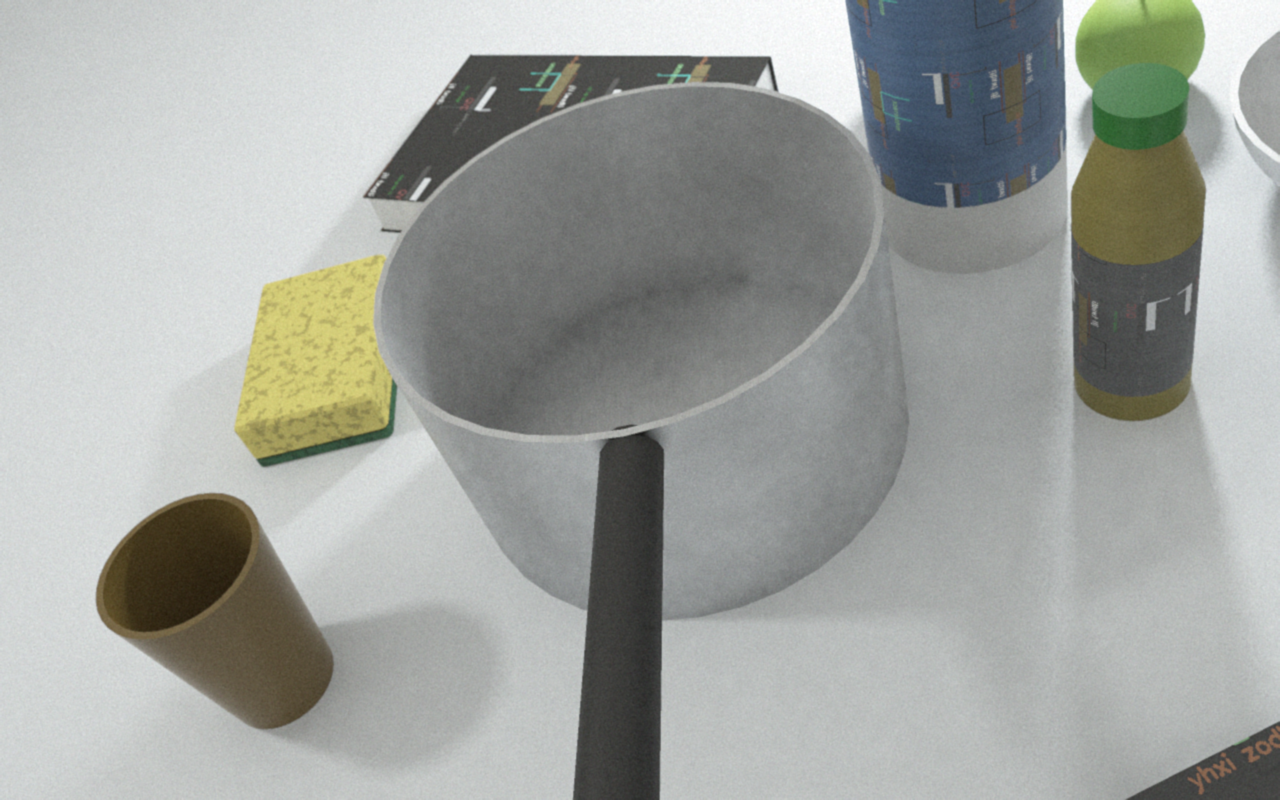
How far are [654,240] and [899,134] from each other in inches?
5.01

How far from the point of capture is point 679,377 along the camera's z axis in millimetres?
584

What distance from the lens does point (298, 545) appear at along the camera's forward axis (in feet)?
1.907

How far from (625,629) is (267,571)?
0.604 feet

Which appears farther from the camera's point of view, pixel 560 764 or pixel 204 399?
pixel 204 399

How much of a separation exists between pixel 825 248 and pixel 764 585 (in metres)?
0.161

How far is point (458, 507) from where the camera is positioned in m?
0.571

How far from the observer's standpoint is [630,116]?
55.7cm

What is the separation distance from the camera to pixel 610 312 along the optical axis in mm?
627

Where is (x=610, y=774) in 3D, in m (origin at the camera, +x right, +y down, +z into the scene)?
(-0.007, 0.091, 0.308)

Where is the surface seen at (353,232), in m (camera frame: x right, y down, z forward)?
(-0.166, -0.097, 0.737)

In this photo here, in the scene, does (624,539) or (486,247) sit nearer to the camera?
(624,539)

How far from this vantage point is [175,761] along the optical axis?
0.518 meters

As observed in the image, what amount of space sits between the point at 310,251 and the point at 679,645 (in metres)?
0.366

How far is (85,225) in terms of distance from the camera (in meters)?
0.821

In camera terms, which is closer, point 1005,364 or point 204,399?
point 1005,364

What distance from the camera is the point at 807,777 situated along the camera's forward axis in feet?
1.455
